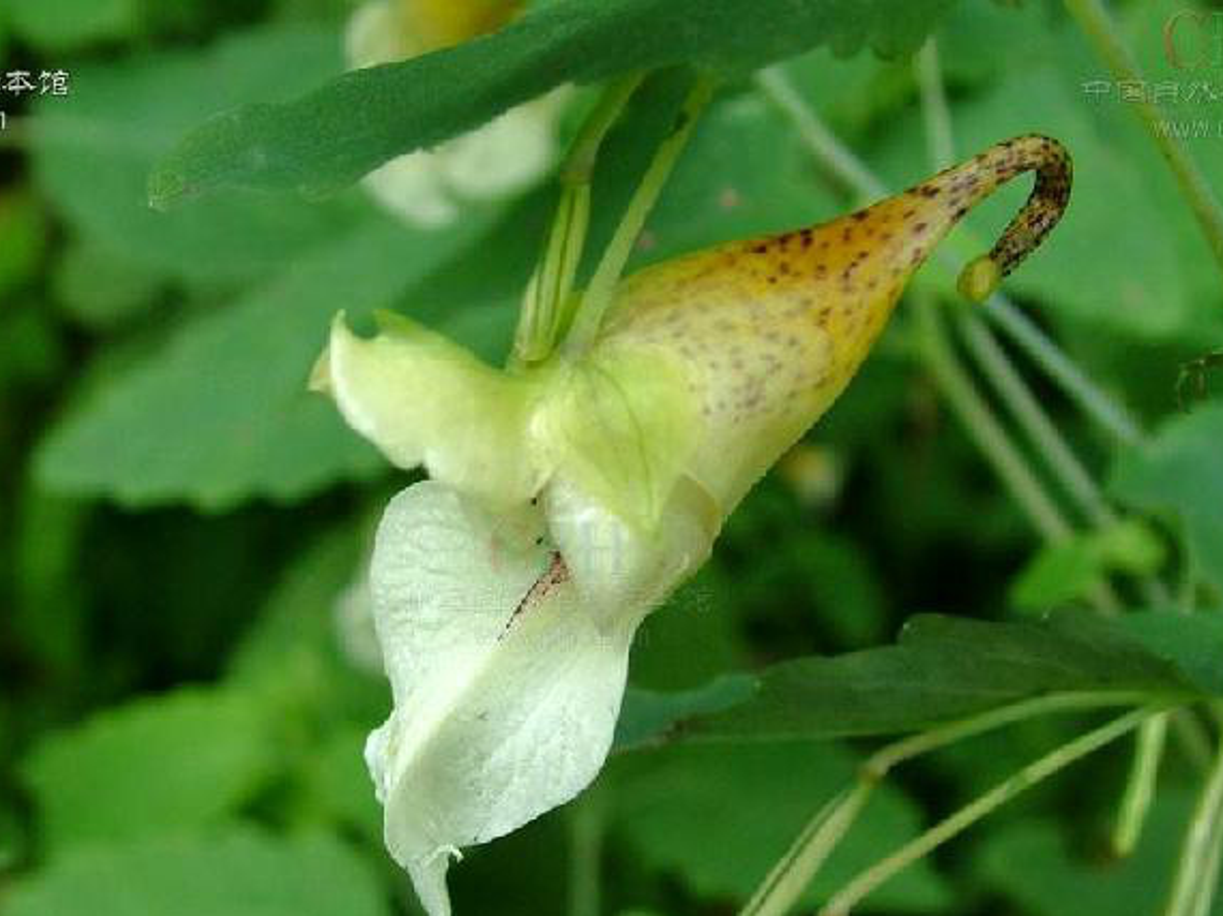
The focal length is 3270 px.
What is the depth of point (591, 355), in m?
0.118
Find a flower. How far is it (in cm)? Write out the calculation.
Pixel: (603, 490)
Endpoints: (372, 773), (1035, 136)
Apparent size = sqrt((1035 - 372)^2 + (773 - 136)^2) = 919 px
Actual size: about 3.3 cm
Depth = focal length * actual size / apparent size = 3270 * 3.3 / 919 = 11.7 cm
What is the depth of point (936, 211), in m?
0.122
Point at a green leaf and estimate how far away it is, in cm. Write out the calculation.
Pixel: (930, 681)
Endpoints: (621, 724), (1161, 659)
Apparent size = sqrt((1161 - 621)^2 + (724 - 659)^2) = 544 px
Actual size: about 2.1 cm
Depth = focal length * actual size / apparent size = 3270 * 2.1 / 544 = 12.6 cm
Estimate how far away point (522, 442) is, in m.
0.116
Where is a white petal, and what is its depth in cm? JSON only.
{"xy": [483, 681], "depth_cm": 11.7}
